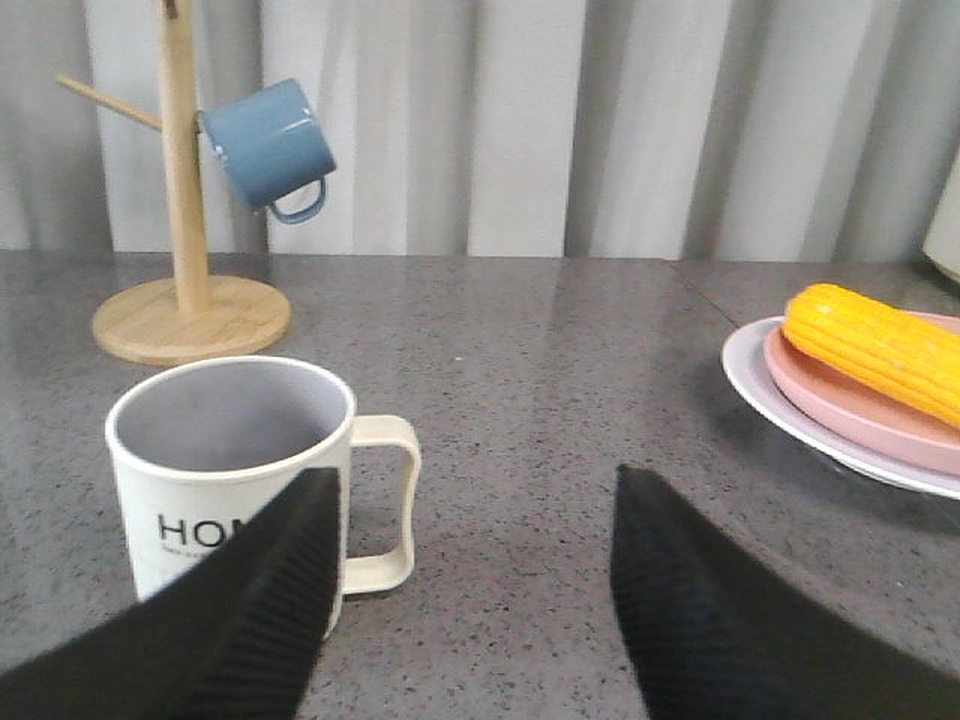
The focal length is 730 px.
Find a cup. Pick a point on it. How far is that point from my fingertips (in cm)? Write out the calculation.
Where the fingertips would meet: at (489, 544), depth ≈ 11.7 cm
Cup: at (267, 143), depth ≈ 47.1 cm
Forward = object depth - fingertip depth = 47.1 - 11.7 = 35.4 cm
Right of the fingertips ≈ -14.0 cm
Down from the fingertips ≈ -16.0 cm
Distance = √(forward² + right² + down²) = √(35.4² + (-14.0)² + (-16.0)²) = 41.3 cm
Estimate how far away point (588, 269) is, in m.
0.685
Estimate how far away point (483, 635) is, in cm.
29.7
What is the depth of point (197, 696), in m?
0.061
